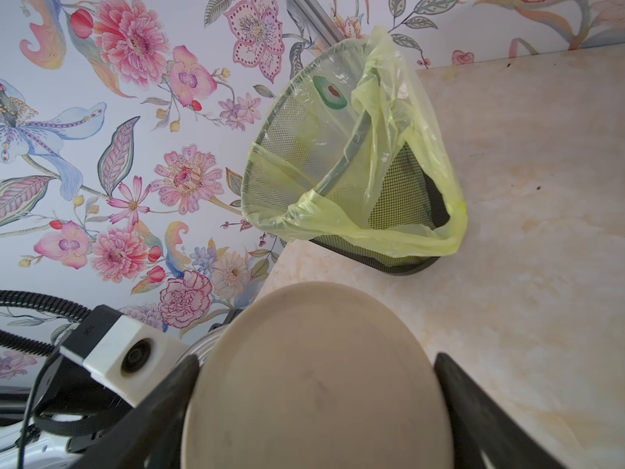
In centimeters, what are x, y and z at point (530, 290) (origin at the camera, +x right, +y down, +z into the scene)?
(26.4, 6.2, 31.7)

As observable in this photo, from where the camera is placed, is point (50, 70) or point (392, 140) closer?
point (392, 140)

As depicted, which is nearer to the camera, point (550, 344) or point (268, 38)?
point (550, 344)

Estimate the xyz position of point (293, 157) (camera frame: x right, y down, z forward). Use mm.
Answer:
(-30, -116, 416)

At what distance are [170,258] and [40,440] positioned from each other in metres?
0.505

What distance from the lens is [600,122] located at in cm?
31.9

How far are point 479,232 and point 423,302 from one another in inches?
4.97

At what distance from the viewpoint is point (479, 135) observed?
43.1 cm

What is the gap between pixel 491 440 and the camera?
0.066 meters

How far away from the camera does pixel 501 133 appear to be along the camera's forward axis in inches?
15.94

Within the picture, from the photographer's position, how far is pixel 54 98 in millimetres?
462

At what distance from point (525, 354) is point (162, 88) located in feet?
2.374

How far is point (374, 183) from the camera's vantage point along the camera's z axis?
24.7 centimetres

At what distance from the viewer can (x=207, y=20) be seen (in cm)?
52.9

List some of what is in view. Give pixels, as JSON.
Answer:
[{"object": "mesh bin", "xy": [354, 170]}]

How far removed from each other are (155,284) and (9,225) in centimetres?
27.5

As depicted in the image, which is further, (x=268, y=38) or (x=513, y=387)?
(x=268, y=38)

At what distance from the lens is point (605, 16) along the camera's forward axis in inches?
12.46
